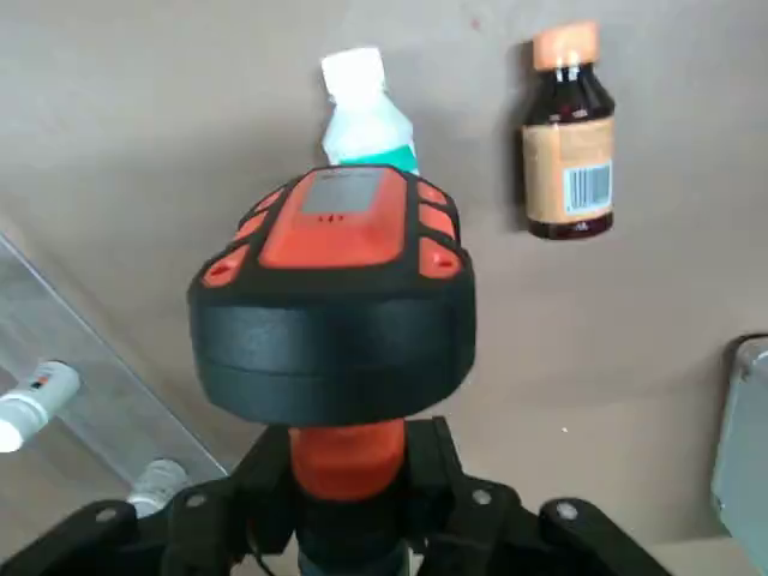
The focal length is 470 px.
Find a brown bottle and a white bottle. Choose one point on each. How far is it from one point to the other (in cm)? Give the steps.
Brown bottle: at (569, 142), depth ≈ 21.9 cm
White bottle: at (364, 118), depth ≈ 21.9 cm
Difference in the image plane ≈ 9.8 cm
Depth difference = 21.9 − 21.9 = 0.0 cm
Total distance = √(difference in the image plane² + depth difference²) = √(9.8² + 0.0²) = 9.8 cm
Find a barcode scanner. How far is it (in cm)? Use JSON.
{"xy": [335, 297], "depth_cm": 7.7}
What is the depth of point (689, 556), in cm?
40.6
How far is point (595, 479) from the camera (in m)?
0.367
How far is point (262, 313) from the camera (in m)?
0.076
